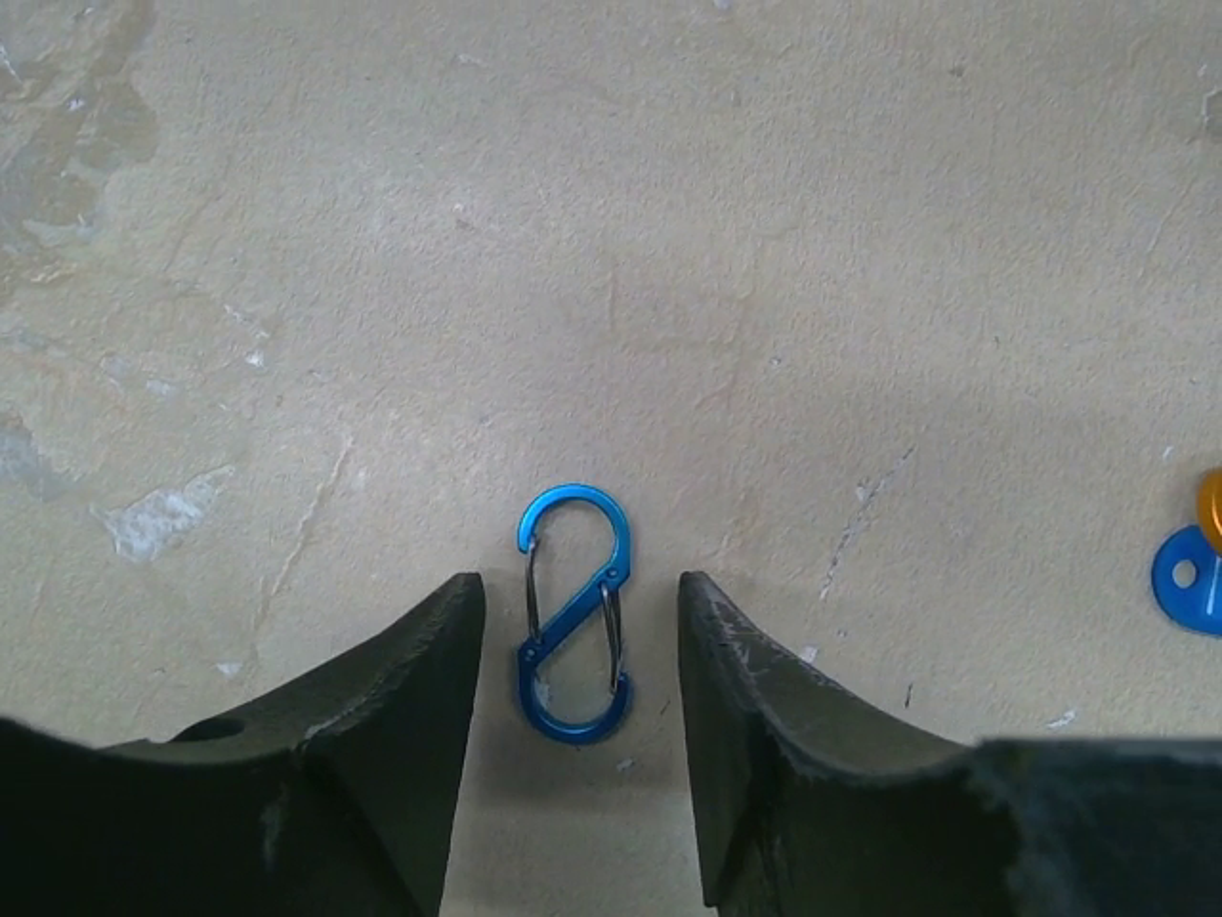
how wide would u say the blue S-shaped clip is
Around 1.9 centimetres.
Let me know the length of the blue S-shaped clip.
Around 5.2 centimetres.
